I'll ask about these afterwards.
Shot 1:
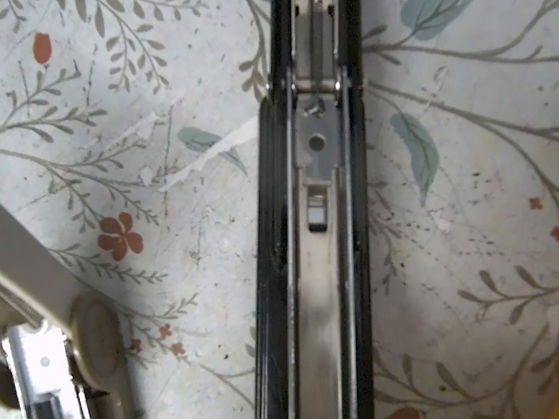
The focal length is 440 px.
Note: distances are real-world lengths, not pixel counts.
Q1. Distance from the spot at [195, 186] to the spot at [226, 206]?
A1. That's roughly 1 cm.

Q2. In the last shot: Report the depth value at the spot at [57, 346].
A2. It's 11 cm away.

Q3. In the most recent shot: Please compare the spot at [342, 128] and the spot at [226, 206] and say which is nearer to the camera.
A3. The spot at [342, 128], it seems.

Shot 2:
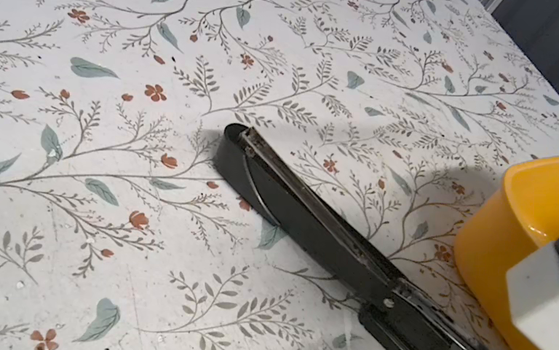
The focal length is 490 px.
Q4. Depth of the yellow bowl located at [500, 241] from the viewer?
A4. Close to 35 cm.

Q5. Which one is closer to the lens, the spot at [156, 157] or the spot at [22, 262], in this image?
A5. The closer one is the spot at [22, 262].

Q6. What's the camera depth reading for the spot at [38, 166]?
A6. 26 cm or so.

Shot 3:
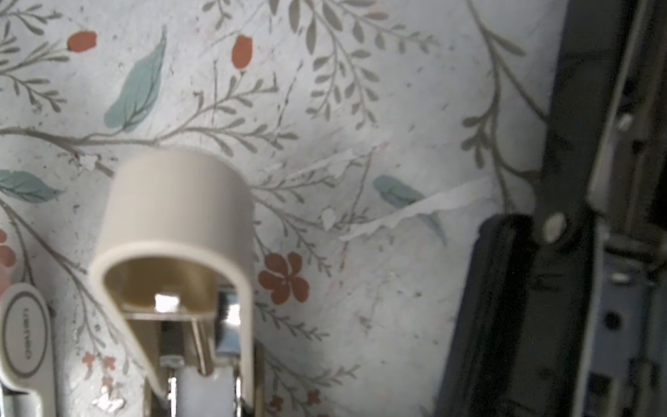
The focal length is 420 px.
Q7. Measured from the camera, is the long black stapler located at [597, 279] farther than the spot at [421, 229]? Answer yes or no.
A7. No.

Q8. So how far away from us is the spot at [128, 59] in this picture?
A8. The spot at [128, 59] sits about 12 cm away.

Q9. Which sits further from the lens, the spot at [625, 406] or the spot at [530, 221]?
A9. Looks like the spot at [530, 221].

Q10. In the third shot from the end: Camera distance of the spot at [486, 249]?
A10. It's about 13 cm away.

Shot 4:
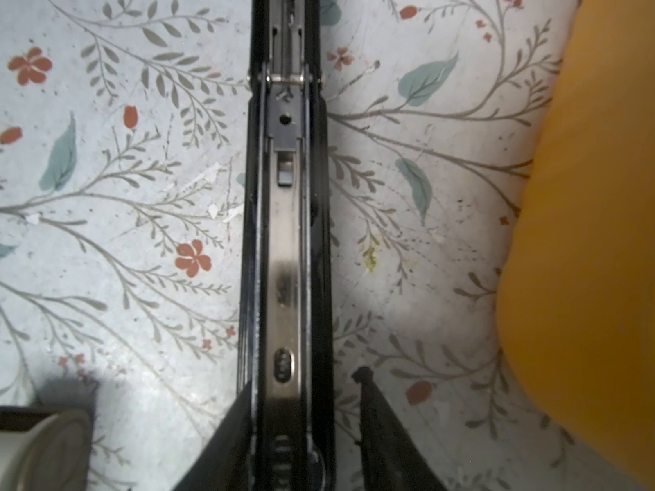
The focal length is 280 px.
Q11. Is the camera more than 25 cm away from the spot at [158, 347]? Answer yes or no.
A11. No.

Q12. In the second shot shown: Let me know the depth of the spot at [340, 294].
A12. Somewhere near 31 cm.

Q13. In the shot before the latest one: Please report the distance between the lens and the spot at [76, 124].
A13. I'd say 11 cm.

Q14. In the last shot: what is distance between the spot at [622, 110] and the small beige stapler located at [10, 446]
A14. About 19 cm.

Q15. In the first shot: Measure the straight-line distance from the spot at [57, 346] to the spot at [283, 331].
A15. 6 cm

